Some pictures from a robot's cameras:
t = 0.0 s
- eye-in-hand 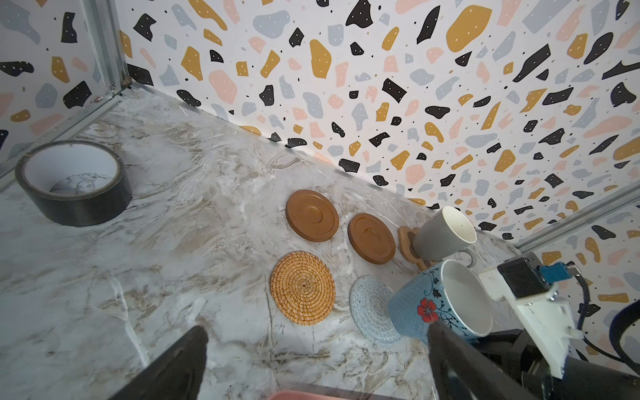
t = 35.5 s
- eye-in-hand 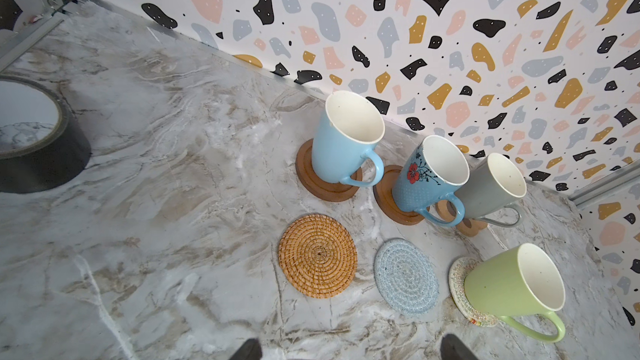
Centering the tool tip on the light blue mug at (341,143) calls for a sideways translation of 0.2 in to the left.
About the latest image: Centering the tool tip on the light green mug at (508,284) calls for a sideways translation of 8.3 in to the right.
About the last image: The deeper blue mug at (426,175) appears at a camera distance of 13.4 in.
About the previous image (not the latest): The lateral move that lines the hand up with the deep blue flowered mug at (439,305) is 5.5 in to the right.
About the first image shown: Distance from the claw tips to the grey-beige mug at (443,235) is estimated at 16.4 in.
